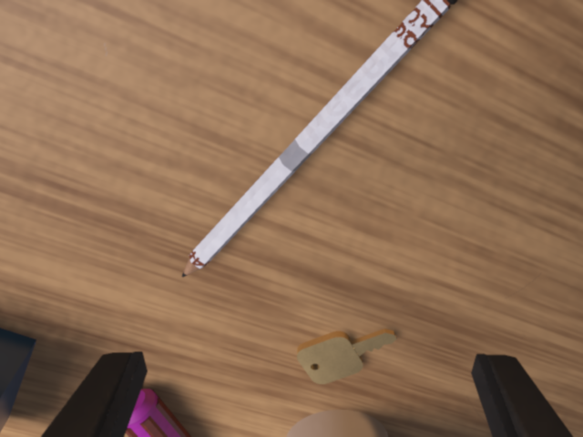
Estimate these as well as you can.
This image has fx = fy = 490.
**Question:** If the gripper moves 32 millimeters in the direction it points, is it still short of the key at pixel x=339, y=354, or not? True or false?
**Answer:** true

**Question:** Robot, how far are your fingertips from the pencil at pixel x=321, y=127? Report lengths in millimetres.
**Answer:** Right now, the pencil at pixel x=321, y=127 is 73 millimeters from the gripper tips.

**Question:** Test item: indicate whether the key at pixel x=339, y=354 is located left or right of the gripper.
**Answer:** For alignment with the key at pixel x=339, y=354, the direction of travel is right.

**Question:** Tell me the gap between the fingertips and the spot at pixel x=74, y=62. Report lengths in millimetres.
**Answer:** Measured from the fingertips, the spot at pixel x=74, y=62 is 113 millimeters away.

